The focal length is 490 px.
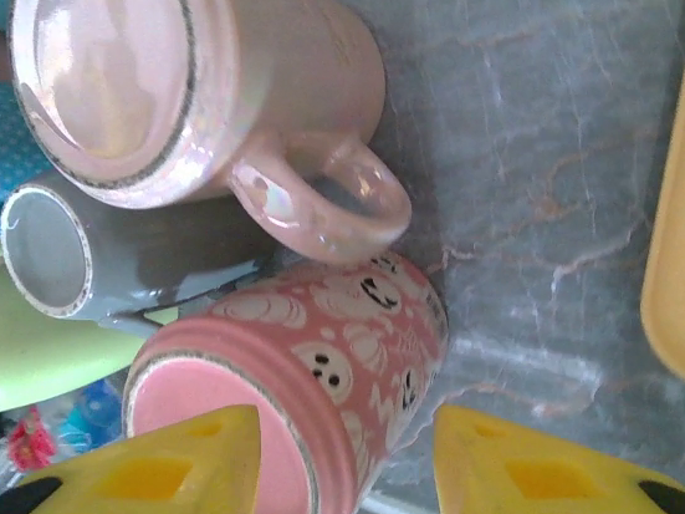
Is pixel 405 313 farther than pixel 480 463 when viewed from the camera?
Yes

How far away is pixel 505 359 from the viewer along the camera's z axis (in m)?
0.221

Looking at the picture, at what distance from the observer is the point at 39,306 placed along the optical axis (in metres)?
0.191

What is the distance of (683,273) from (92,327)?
270 millimetres

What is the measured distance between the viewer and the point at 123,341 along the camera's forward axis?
0.273m

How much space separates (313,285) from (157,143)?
0.241 feet

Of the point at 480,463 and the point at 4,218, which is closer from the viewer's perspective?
the point at 480,463

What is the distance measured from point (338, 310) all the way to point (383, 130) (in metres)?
0.096

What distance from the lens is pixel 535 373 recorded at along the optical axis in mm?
217

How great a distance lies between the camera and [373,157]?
0.202 metres

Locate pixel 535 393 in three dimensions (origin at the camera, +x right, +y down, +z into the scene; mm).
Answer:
(87, 62, 219)

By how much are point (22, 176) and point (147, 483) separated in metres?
0.205

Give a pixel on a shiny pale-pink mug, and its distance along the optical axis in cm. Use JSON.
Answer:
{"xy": [180, 69], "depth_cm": 12.0}

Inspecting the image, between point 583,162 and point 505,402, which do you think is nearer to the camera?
point 583,162

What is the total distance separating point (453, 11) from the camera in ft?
0.638

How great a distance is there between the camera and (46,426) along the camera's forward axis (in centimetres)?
30.0

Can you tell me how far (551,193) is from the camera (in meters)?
0.195

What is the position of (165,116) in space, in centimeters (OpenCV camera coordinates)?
(-4.6, -3.7, 12.6)
